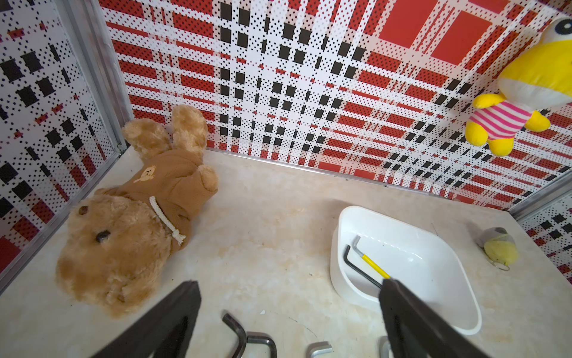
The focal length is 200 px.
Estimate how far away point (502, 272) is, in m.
0.49
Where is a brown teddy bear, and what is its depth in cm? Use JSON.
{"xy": [128, 225], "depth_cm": 24.5}
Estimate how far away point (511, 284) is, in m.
0.47
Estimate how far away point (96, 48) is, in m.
0.36
